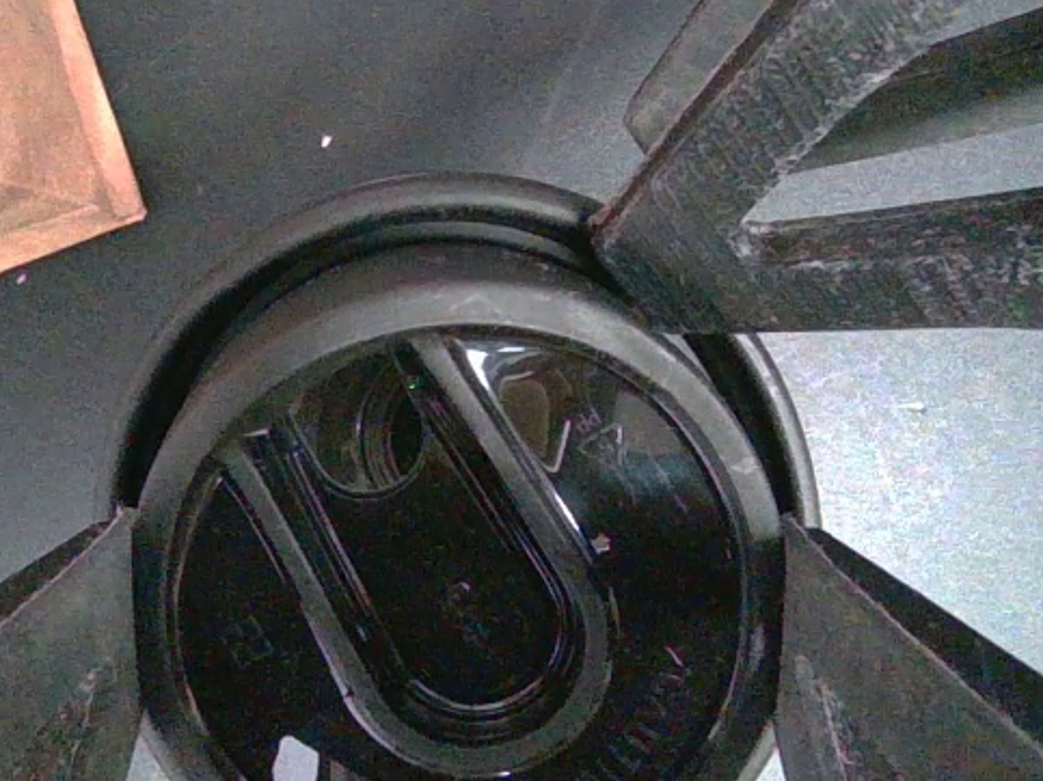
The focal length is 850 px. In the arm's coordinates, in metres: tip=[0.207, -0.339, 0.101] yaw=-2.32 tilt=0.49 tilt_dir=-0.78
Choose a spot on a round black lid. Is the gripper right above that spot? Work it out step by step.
Round black lid: at (452, 598)
Spot straight below the gripper: (458, 570)
Error right in the image ≈ -0.002 m
Error up in the image ≈ -0.003 m
Image right, in the arm's axes = (cos(yaw), sin(yaw)) = (cos(-2.32), sin(-2.32)) = (-0.681, -0.732)
Image up, in the arm's axes = (-sin(yaw), cos(yaw)) = (0.732, -0.681)
Move = error right × image right + error up × image up = -0.002 × (-0.681, -0.732) + (-0.003) × (0.732, -0.681) = (-0.001, 0.004) m
New position = tip + move = (0.207, -0.339) + (-0.001, 0.004) = (0.206, -0.335) m
Length of the move = √((-0.001)² + 0.004²) = 0.004 m
Lined up (within 0.02 m)? 0.004 < 0.02, so yes
